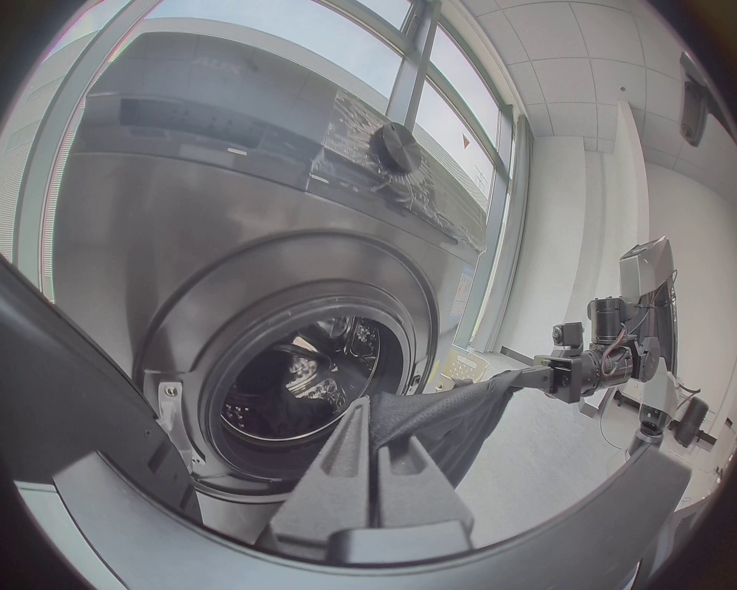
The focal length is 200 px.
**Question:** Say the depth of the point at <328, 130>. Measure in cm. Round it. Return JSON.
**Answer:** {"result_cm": 14}

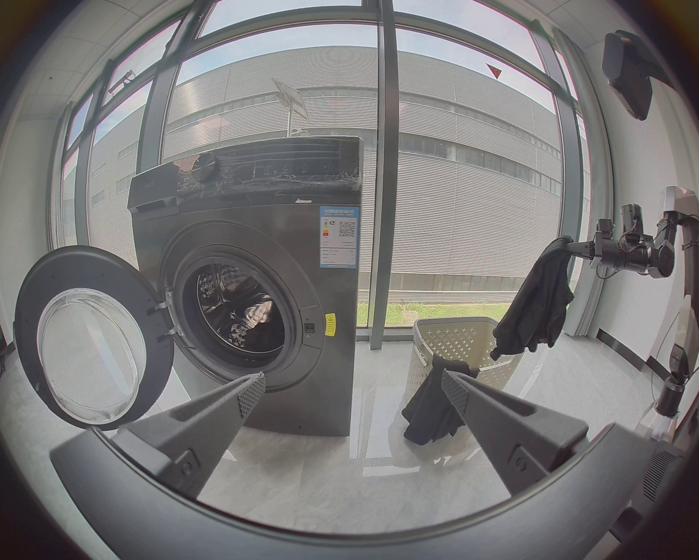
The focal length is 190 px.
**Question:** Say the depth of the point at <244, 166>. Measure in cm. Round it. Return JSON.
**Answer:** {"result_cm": 28}

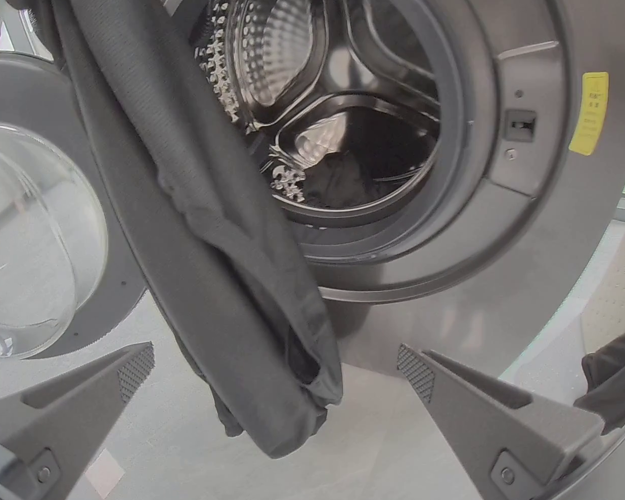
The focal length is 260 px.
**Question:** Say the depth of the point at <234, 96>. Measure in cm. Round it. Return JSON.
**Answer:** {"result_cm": 48}

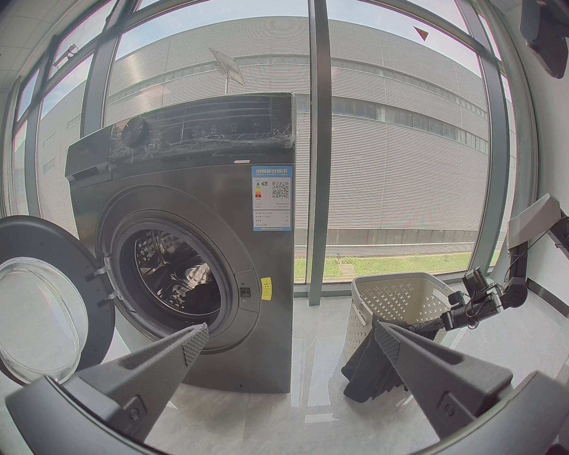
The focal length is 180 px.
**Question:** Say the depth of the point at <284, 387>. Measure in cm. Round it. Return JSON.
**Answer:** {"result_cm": 45}

